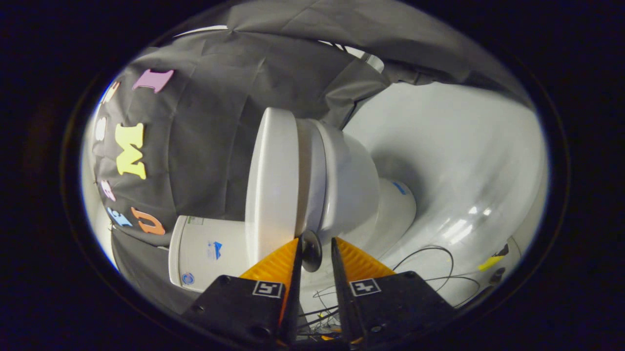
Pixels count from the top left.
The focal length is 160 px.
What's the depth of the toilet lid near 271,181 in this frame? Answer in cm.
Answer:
approximately 11.9 cm
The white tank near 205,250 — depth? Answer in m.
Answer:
approximately 0.371 m
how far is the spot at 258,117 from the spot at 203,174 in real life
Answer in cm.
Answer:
approximately 52.3 cm
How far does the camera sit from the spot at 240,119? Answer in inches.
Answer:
approximately 27.8 in
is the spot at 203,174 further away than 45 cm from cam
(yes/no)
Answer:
yes
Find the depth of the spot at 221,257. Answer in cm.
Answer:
approximately 38.1 cm
